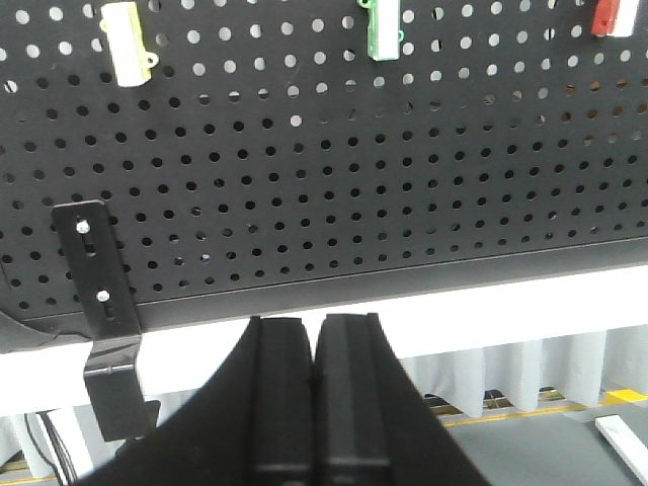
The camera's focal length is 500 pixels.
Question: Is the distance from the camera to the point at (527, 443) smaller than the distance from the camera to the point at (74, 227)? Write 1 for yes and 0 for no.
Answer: 0

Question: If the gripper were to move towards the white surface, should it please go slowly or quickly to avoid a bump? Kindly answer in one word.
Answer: Slowly

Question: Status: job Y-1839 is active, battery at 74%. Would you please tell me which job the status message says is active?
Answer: Job Y-1839

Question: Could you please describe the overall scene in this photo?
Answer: A dark panel covered in rows of round holes stands above a white surface, with a few small coloured pieces attached near its top. A black metal bracket is fixed at the left, and dark gripper fingers reach in from the bottom. Below the white surface there are pale vertical shapes and a grey floor with yellow markings.

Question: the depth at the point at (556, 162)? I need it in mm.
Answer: 306

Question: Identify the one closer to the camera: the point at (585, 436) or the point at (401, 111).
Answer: point at (401, 111)

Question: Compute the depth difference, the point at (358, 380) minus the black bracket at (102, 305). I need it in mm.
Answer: -214

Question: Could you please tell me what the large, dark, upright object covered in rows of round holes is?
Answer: A black pegboard panel

